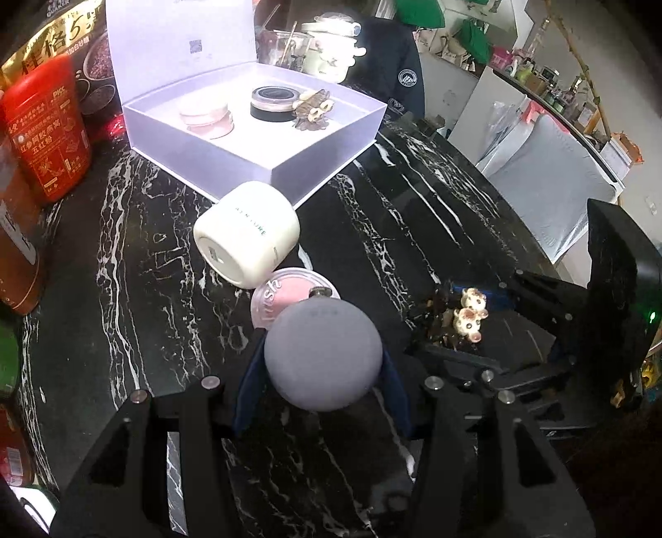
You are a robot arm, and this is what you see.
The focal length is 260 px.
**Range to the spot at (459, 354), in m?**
0.130

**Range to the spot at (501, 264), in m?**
0.237

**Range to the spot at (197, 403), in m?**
0.063

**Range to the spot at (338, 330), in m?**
0.101

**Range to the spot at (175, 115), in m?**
0.228

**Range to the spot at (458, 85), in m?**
1.460

